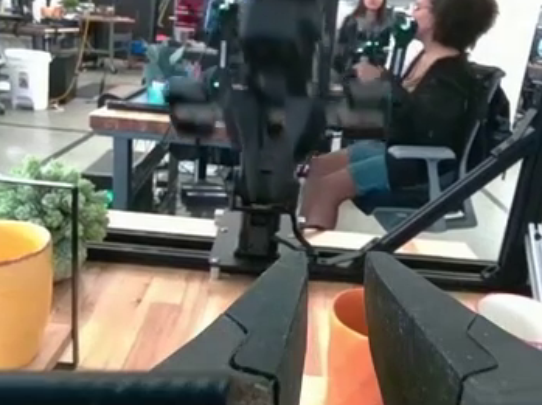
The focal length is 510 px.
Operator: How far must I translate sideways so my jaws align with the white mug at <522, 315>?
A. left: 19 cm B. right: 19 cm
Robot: B
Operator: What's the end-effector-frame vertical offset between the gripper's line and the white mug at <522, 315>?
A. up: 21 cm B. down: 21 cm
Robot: B
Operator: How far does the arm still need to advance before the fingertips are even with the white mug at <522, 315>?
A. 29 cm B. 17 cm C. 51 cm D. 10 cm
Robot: A
